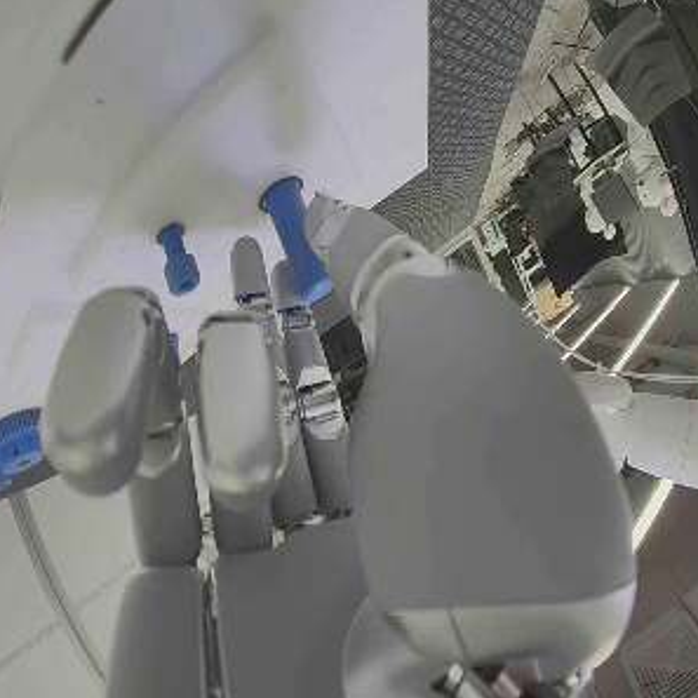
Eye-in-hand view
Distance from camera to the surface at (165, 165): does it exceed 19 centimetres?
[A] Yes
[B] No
[B] No
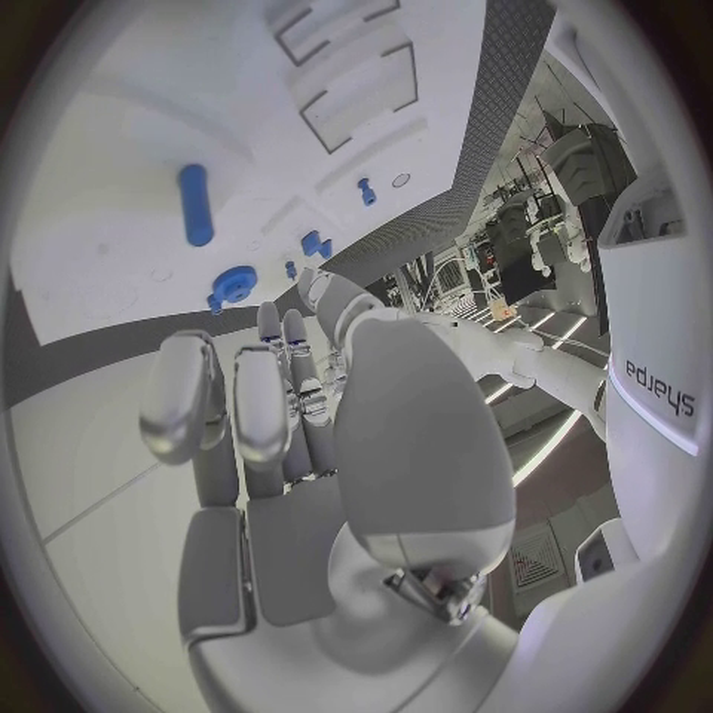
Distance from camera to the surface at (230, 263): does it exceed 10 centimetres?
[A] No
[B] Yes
[B] Yes
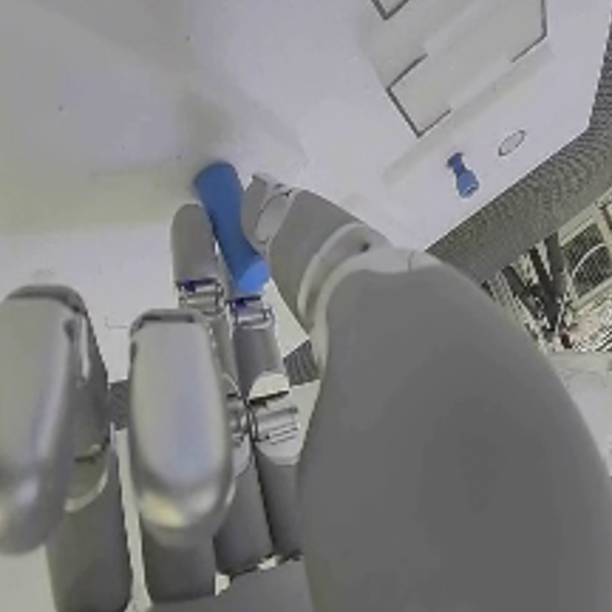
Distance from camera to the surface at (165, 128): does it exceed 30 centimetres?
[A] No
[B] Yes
[A] No
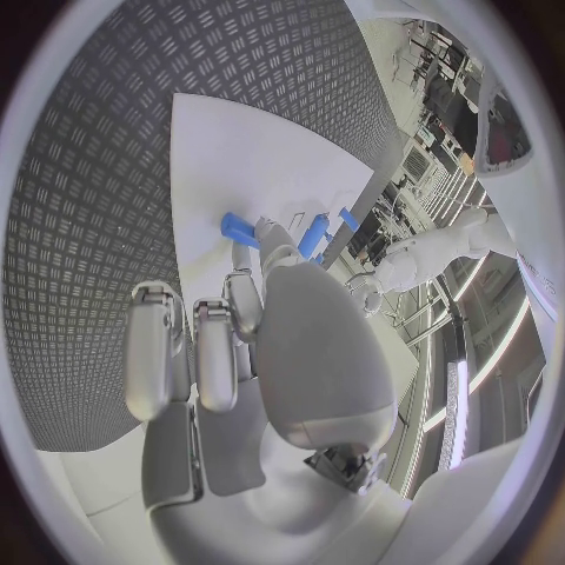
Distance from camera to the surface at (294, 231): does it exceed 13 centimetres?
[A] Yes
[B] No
[A] Yes
